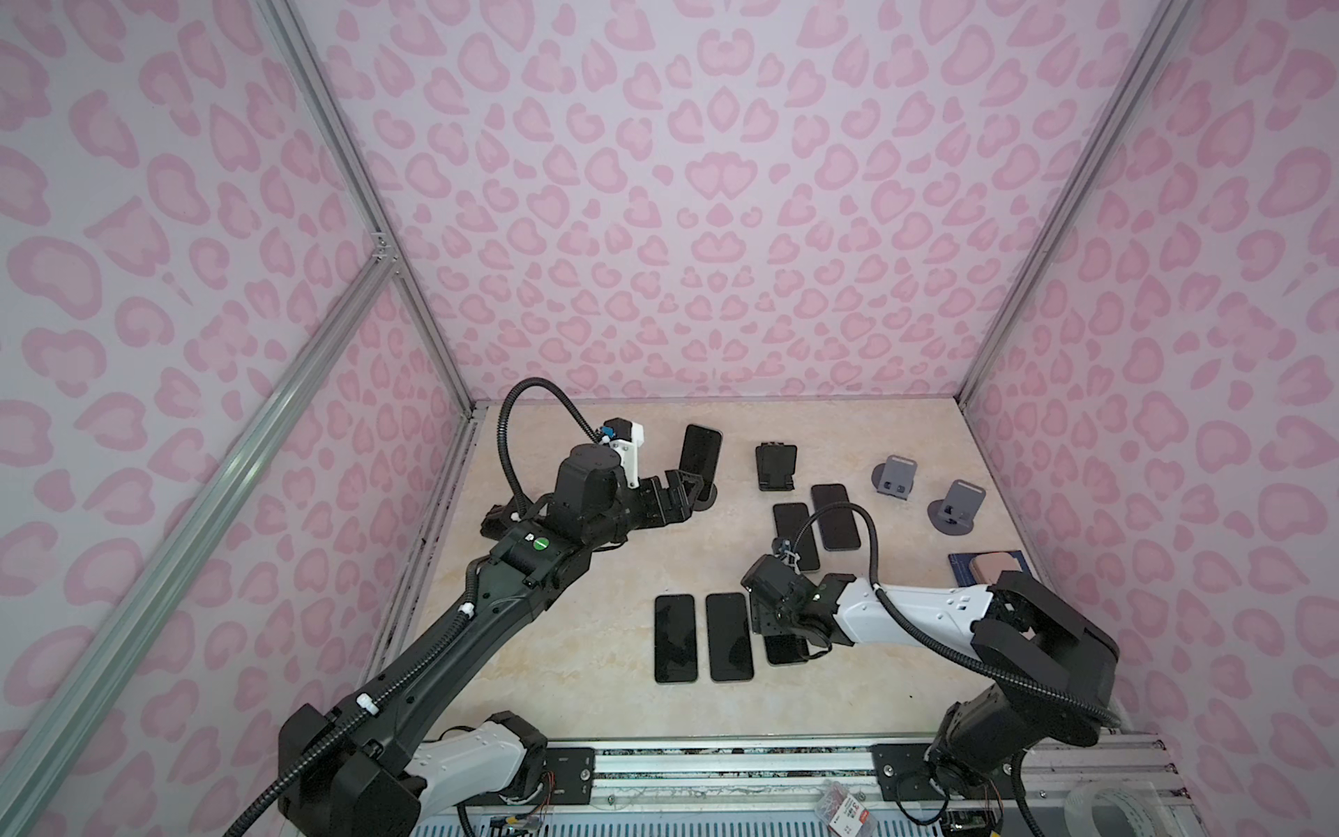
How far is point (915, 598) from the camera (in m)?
0.552
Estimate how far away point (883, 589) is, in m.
0.587
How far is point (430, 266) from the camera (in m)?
0.988
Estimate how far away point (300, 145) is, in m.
0.752
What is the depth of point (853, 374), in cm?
121.8
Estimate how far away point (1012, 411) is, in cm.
111.8
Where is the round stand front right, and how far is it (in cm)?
(956, 514), 97.8 cm
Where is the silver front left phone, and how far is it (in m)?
(824, 493), 1.054 m
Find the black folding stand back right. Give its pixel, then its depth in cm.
(777, 452), 102.8 cm
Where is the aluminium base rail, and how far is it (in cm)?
(1064, 763), 76.3 cm
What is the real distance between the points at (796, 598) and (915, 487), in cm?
50.2
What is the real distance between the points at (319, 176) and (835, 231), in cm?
84.8
